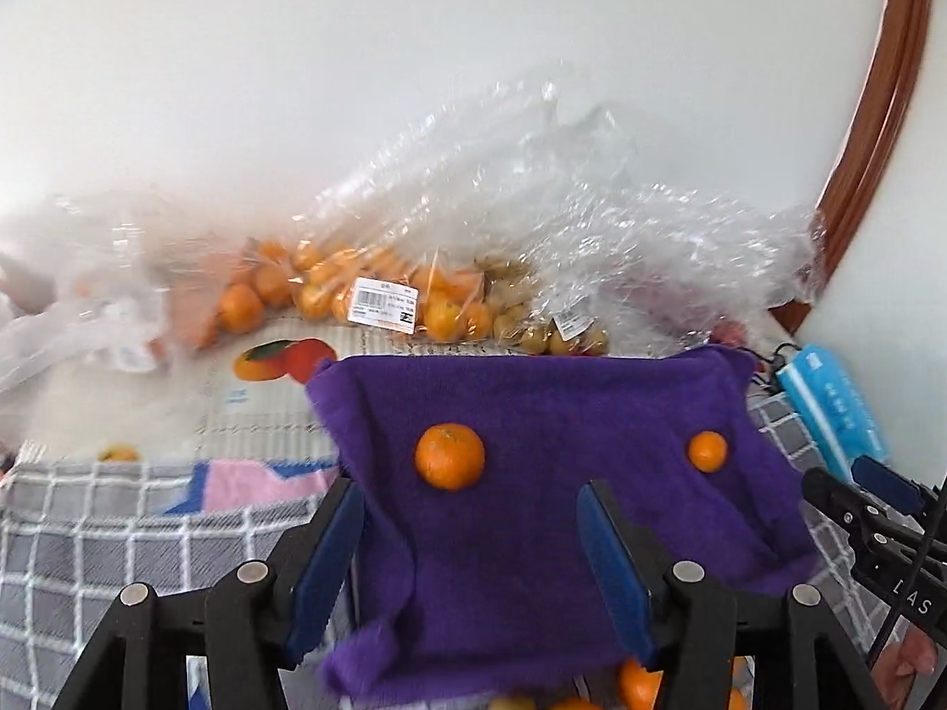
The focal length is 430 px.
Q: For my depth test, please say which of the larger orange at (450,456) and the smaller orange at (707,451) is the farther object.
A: The smaller orange is more distant.
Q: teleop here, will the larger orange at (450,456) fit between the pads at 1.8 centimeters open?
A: no
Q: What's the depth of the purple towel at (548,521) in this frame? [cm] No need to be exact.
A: Roughly 26 centimeters.
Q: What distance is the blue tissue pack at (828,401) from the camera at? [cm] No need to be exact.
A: The camera is 33 centimeters from the blue tissue pack at (828,401).
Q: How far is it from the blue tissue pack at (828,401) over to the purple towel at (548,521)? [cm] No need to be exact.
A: They're about 34 centimeters apart.
